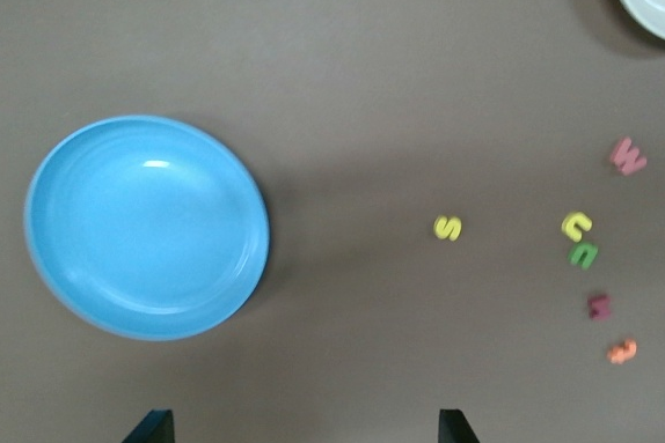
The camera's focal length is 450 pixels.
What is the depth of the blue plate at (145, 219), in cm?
36.6
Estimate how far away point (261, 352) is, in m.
0.453
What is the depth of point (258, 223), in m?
0.398
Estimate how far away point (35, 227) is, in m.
0.371
